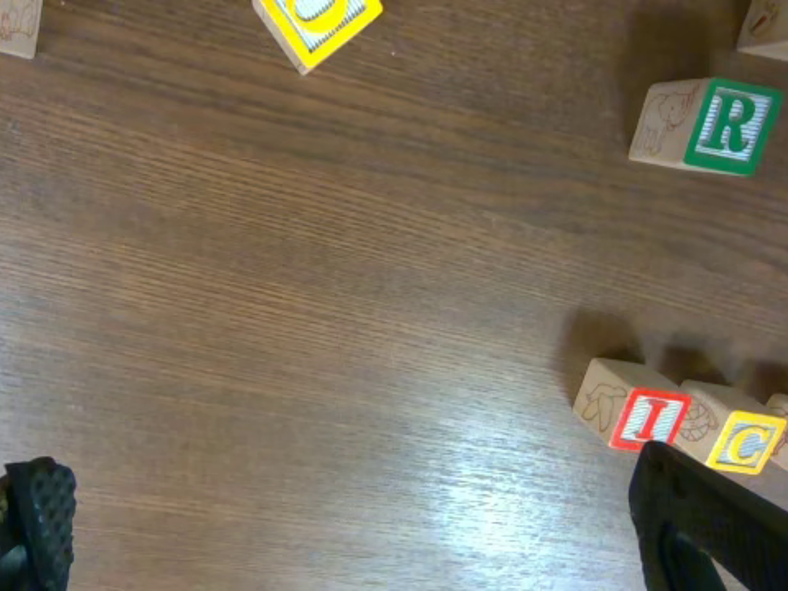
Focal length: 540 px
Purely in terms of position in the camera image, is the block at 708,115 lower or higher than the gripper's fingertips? higher
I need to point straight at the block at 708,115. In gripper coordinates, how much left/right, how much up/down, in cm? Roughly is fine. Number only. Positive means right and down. [13, -5]
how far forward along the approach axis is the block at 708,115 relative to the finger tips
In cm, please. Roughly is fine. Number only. 13
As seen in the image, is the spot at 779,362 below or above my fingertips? above
